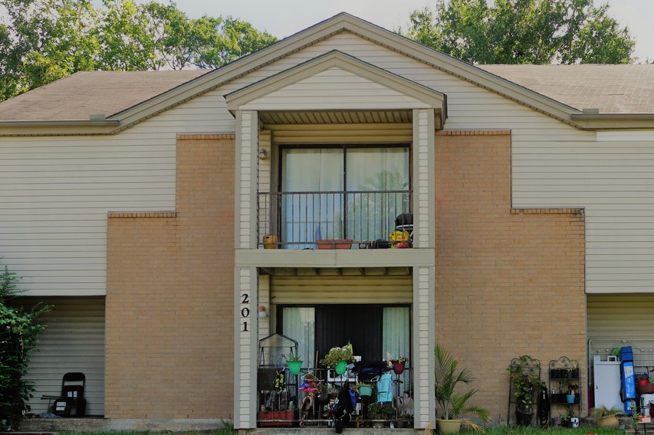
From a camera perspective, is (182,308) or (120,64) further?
(120,64)

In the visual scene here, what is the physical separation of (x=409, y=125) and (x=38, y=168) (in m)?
7.04

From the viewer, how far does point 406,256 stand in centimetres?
1497

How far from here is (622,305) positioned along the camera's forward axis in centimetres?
1704

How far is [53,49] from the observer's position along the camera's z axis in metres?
32.0

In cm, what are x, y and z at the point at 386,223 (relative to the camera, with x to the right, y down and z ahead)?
(109, 11, 1669)

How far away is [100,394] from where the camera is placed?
57.9ft

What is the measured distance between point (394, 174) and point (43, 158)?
261 inches

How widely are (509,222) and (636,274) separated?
2.44 meters

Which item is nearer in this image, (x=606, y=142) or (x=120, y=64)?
(x=606, y=142)

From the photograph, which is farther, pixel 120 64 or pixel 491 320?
pixel 120 64

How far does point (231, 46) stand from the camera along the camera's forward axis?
4111 centimetres

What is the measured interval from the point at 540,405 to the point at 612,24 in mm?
22221

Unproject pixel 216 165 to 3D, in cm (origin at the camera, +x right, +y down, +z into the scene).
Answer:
(-205, -98, 1688)

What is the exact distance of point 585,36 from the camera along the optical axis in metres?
34.3

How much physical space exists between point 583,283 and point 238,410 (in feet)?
21.2

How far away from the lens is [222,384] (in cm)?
1650

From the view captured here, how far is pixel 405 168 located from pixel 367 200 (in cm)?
100

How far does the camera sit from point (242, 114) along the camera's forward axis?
1541 centimetres

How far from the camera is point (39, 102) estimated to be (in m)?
18.4

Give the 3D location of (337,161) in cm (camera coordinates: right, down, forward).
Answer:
(21, -107, 1735)
